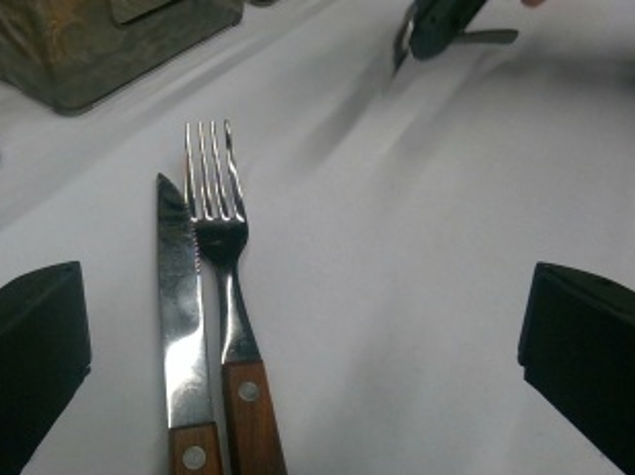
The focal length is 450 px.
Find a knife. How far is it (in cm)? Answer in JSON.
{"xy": [194, 447], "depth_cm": 11.9}
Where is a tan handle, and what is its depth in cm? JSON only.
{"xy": [251, 426], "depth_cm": 12.4}
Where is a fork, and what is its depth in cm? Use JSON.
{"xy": [212, 190], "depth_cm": 19.4}
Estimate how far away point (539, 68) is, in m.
0.303
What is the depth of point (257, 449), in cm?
12.0
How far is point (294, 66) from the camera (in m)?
0.269
